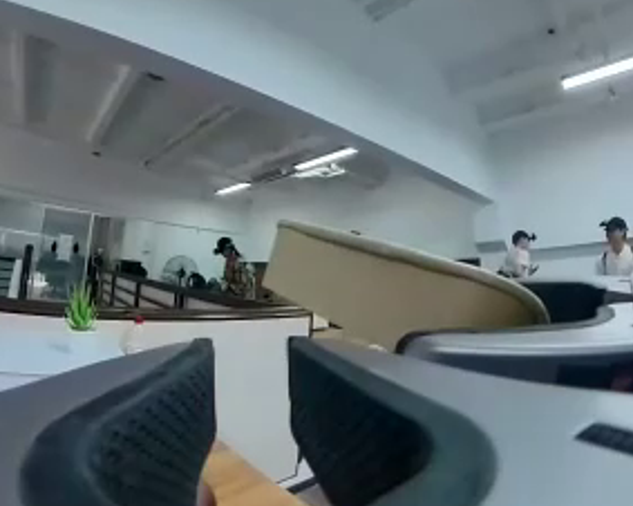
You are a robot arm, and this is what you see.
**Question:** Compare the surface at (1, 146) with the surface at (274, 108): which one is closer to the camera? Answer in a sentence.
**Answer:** Weighing the surface at (1, 146) against the surface at (274, 108) for camera distance, the nearer is the surface at (274, 108).

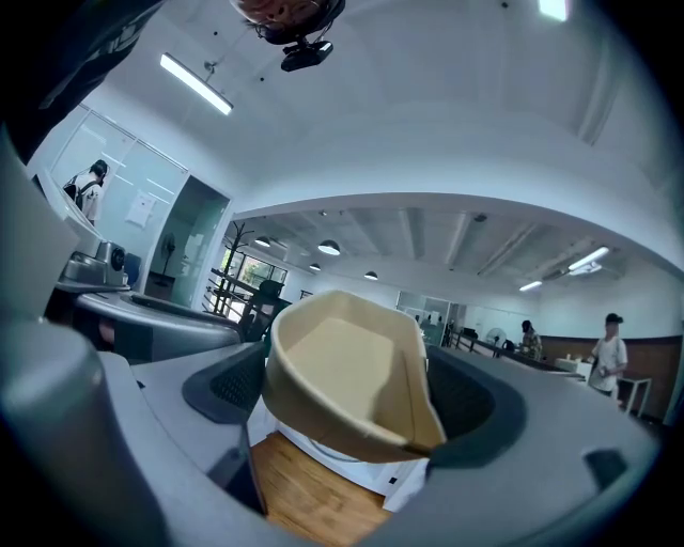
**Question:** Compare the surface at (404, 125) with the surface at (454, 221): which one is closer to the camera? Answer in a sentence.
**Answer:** Weighing the surface at (404, 125) against the surface at (454, 221) for camera distance, the nearer is the surface at (404, 125).

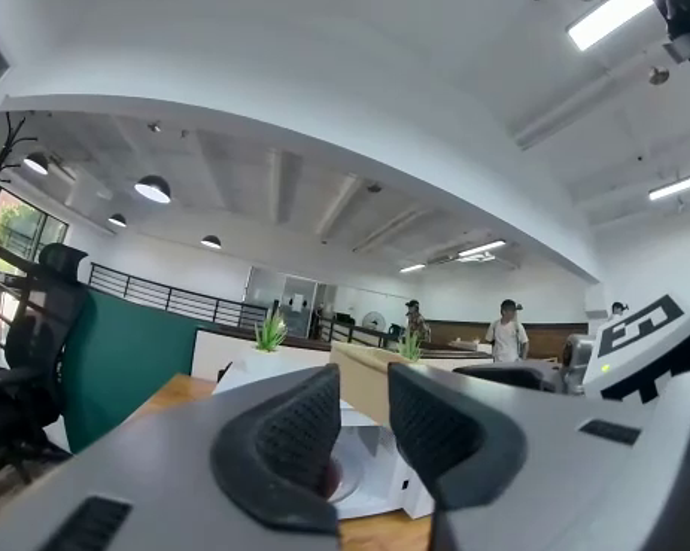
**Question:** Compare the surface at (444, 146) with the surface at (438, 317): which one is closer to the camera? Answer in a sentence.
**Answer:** Weighing the surface at (444, 146) against the surface at (438, 317) for camera distance, the nearer is the surface at (444, 146).

